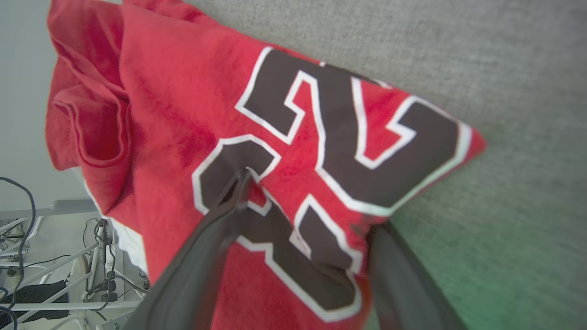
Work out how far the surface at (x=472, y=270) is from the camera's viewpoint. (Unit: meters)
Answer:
approximately 0.069m
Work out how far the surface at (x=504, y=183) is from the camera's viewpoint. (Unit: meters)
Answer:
approximately 0.061m
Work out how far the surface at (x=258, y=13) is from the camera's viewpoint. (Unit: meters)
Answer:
approximately 0.110m
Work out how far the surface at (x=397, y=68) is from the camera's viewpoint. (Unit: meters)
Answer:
approximately 0.078m
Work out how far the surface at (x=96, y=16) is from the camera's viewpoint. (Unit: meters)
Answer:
approximately 0.141m
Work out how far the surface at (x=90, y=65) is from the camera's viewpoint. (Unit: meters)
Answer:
approximately 0.140m
